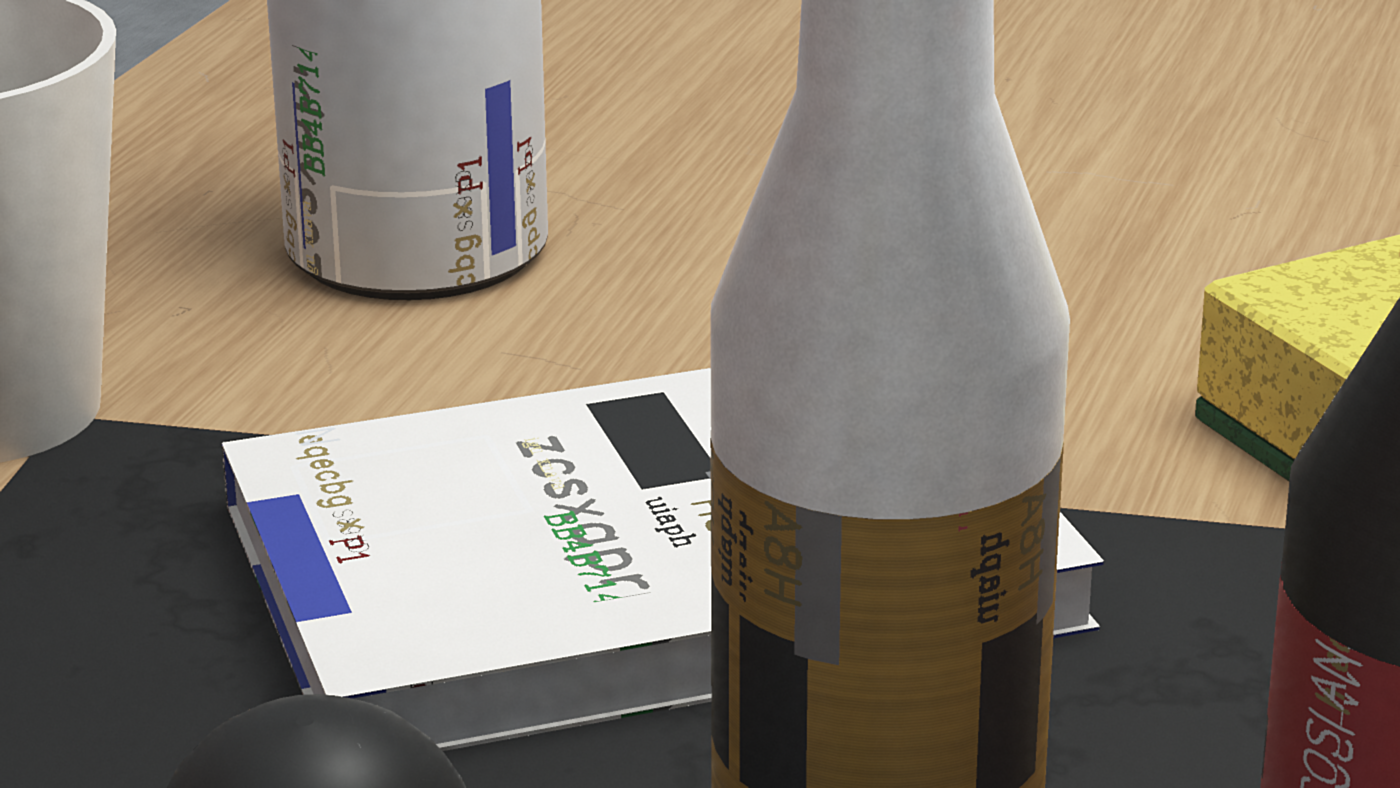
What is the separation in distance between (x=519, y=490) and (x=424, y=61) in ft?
0.49

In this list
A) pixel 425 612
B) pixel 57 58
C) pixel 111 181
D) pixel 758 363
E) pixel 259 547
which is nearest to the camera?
pixel 758 363

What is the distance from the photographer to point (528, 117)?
84.1 cm

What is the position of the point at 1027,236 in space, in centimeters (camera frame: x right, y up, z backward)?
(5.3, 2.5, -50.0)

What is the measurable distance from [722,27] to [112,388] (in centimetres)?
31.0

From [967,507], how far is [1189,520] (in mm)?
243

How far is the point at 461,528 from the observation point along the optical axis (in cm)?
69.6

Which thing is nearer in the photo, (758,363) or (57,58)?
(758,363)

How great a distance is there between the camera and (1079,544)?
688 millimetres

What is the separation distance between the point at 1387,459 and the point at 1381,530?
1.1 centimetres

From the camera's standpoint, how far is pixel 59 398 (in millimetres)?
764

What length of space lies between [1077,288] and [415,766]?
353mm

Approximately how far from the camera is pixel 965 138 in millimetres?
489

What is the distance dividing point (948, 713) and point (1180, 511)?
0.762 feet

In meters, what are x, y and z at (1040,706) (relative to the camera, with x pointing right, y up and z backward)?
(0.059, -0.054, -0.537)

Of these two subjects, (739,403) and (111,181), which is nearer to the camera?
(739,403)

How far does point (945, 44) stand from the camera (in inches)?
18.94

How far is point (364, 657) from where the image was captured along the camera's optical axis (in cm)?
64.8

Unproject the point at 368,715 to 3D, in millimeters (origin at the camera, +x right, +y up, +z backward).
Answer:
(-59, -58, -554)

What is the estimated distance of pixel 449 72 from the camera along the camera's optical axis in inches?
32.08

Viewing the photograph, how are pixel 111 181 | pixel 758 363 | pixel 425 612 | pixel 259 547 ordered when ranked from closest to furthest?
pixel 758 363 → pixel 425 612 → pixel 259 547 → pixel 111 181

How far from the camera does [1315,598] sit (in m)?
0.49
